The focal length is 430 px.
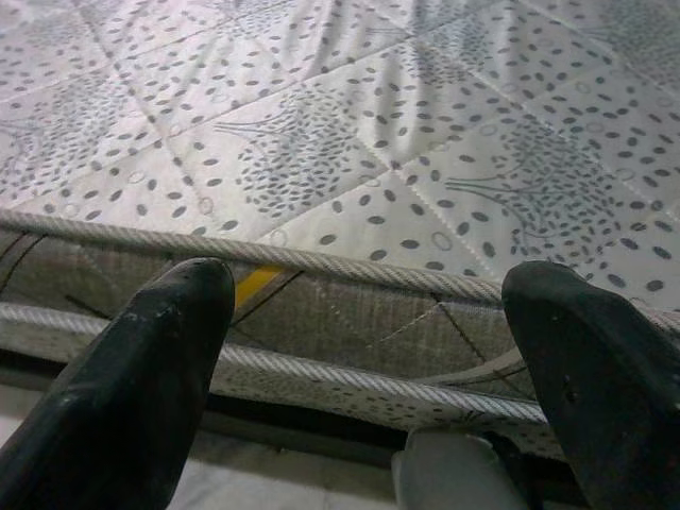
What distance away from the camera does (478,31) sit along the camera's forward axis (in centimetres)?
32.1

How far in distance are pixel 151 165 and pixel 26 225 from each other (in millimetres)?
76

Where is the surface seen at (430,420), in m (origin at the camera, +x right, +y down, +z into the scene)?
(0.056, 0.104, 0.275)

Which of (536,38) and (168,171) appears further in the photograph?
(536,38)

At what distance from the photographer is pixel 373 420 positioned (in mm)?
314

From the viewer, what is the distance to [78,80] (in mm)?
313

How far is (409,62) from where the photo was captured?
303 mm

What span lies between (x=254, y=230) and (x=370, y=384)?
11.0cm

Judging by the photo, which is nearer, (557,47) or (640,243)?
(640,243)

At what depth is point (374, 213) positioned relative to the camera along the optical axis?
233 mm

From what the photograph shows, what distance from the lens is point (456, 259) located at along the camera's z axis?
216mm

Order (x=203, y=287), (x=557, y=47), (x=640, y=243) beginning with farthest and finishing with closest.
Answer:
(x=557, y=47)
(x=640, y=243)
(x=203, y=287)

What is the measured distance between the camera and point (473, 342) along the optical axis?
213 mm

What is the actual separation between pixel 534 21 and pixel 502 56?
5.6 cm

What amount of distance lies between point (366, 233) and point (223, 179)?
91 millimetres

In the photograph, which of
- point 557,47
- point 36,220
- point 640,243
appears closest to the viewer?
point 640,243

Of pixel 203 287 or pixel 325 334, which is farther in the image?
pixel 325 334

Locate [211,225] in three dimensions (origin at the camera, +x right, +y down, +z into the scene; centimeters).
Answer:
(-7.1, -1.7, 23.5)

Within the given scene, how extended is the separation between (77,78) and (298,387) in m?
0.274

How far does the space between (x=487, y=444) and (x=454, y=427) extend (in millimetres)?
21

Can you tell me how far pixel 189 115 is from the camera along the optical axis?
284mm

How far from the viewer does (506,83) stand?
286 mm

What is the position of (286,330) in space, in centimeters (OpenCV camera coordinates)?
(-3.1, 4.1, 23.8)
